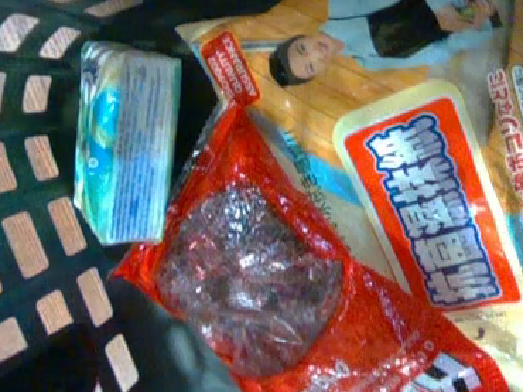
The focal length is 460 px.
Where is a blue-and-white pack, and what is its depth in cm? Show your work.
Position in the image: (126, 139)
Opposite edges: (120, 242), (132, 47)
Span in the image = √((132 − 120)² + (242 − 47)²) = 195 px
Physical span ≈ 7.4 cm
Distance = focal length × physical span ÷ span in the image = 460 × 7.4 ÷ 195 = 17.5 cm
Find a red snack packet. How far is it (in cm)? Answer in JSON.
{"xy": [294, 300], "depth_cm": 17.4}
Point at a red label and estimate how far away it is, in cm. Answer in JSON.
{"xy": [434, 167], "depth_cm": 16.9}
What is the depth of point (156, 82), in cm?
17.2
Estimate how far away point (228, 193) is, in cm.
17.9
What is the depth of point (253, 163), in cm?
17.7
